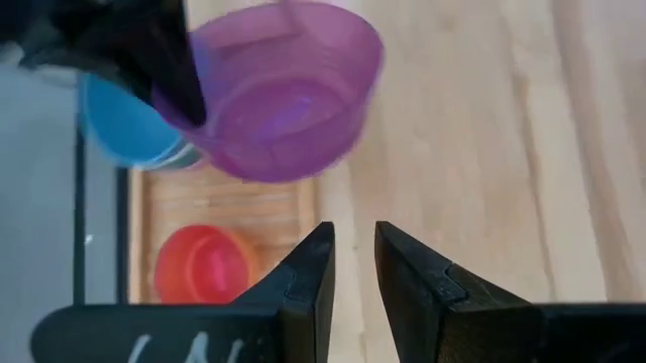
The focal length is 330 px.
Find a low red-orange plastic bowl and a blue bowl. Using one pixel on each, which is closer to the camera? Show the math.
Low red-orange plastic bowl: pixel (207, 260), depth ≈ 39.9 cm
Blue bowl: pixel (128, 129), depth ≈ 35.3 cm
Depths: 35.3 < 39.9
Closer to the camera: blue bowl
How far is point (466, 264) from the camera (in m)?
0.339
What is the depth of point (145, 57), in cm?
15.4
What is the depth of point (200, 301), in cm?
39.0
